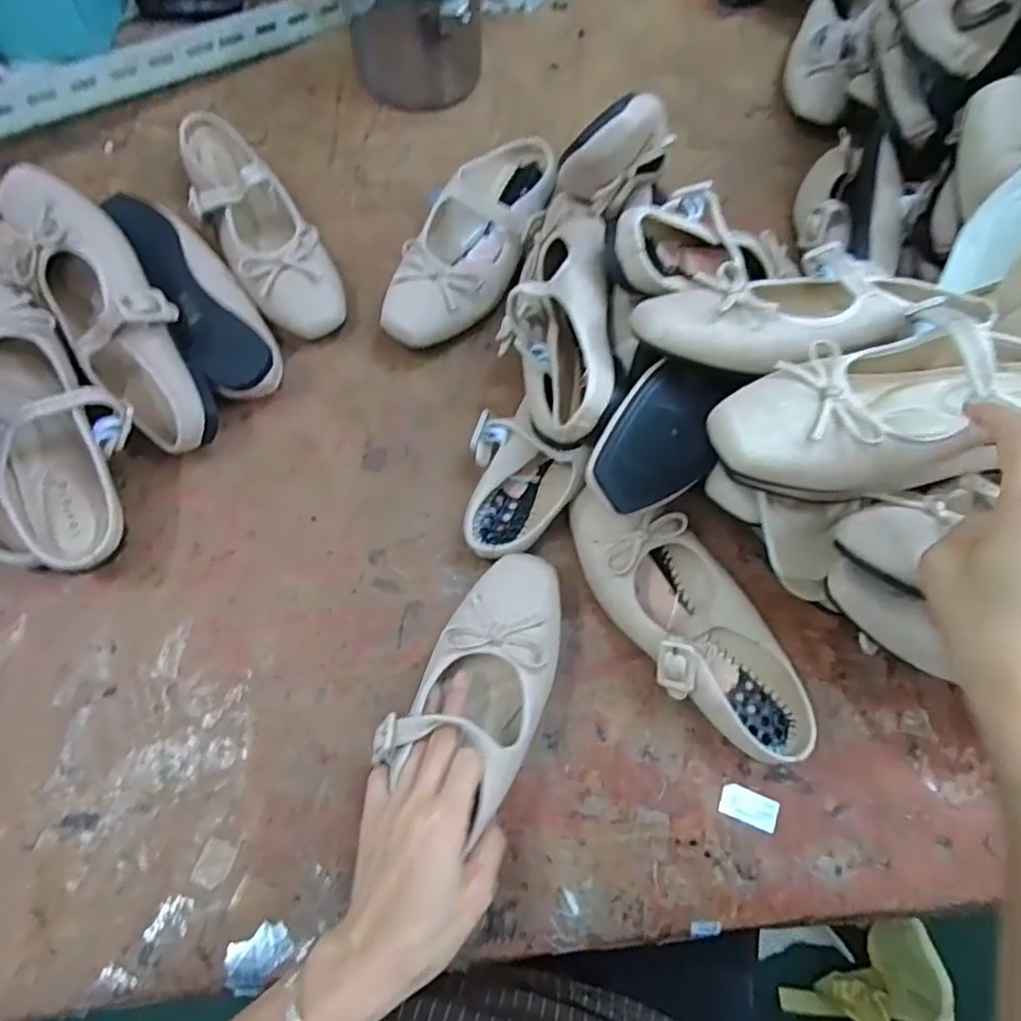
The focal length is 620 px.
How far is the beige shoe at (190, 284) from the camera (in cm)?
51.5
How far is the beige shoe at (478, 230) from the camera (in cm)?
56.1
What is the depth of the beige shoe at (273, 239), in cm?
55.4
